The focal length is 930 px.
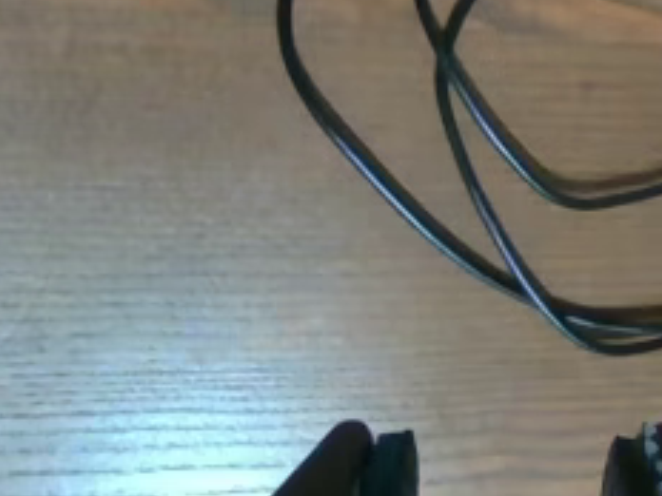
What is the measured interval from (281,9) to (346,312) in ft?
0.325

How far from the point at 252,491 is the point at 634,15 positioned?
0.675ft

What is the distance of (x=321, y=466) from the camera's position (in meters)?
0.086

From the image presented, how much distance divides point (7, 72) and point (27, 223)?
0.143 ft

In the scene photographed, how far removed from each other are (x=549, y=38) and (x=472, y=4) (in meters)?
0.030

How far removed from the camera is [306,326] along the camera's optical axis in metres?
0.309

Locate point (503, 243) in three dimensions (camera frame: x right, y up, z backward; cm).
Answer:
(5.9, 0.1, -31.5)

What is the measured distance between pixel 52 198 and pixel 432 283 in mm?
119

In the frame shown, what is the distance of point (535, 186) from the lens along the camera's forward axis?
12.39 inches

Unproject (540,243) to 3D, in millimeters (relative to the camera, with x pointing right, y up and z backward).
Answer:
(74, 1, -320)

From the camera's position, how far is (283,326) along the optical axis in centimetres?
30.8

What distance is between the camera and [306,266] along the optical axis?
0.306 metres

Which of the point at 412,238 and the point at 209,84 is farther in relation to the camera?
the point at 412,238

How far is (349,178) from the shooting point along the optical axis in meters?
0.303

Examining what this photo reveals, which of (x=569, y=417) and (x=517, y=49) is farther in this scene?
(x=569, y=417)

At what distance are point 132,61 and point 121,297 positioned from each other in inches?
2.78

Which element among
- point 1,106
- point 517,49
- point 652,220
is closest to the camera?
point 1,106

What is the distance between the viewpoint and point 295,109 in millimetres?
296

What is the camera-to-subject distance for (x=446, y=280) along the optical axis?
0.316 m

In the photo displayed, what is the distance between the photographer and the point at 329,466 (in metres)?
0.086

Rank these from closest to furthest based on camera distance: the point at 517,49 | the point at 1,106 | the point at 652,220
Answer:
the point at 1,106
the point at 517,49
the point at 652,220

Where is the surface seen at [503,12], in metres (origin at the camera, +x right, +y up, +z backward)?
(0.058, 0.079, -0.302)
